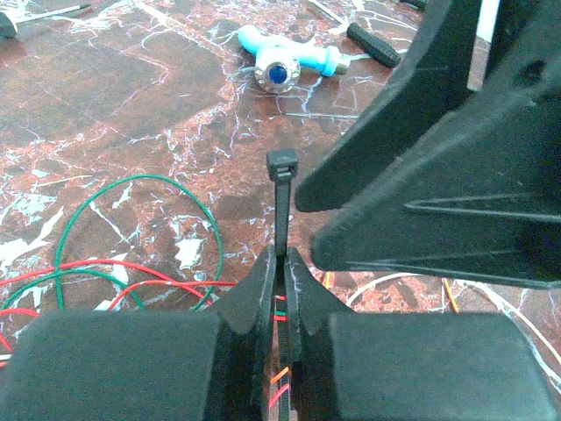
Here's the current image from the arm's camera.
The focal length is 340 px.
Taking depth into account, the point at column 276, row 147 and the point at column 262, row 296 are 192 millimeters apart.
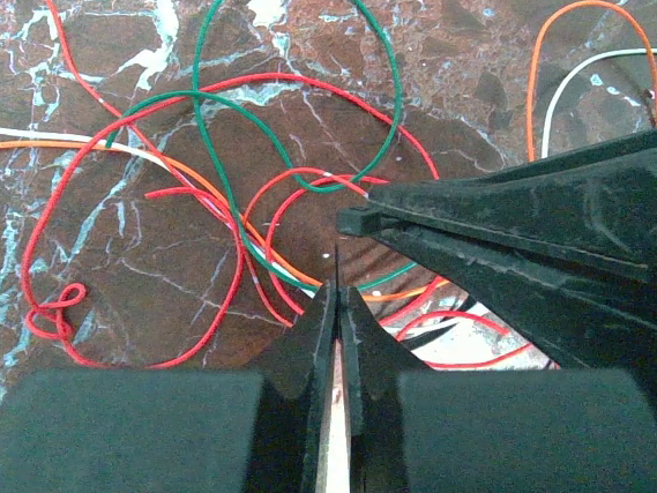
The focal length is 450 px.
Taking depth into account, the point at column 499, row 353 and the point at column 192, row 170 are 138 millimeters apart.
